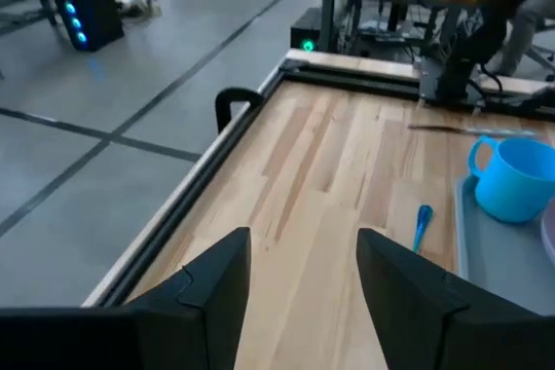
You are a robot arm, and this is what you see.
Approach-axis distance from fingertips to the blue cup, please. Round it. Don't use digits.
Twenty-nine centimetres.
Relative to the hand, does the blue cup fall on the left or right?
Right.
